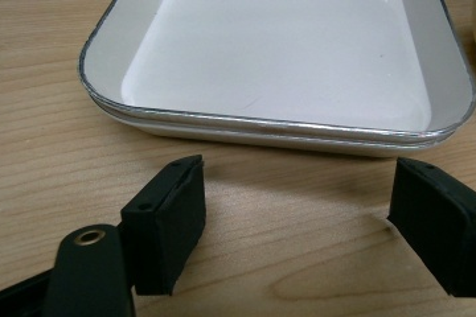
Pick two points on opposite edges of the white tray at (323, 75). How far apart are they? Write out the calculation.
Actual size ~ 14.8 cm
Edge pixels: (81, 77), (471, 77)
Size in pixels = 471 - 81 = 390 px
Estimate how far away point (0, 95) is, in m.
0.128
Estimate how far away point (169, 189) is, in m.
0.071
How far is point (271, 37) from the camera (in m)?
0.147
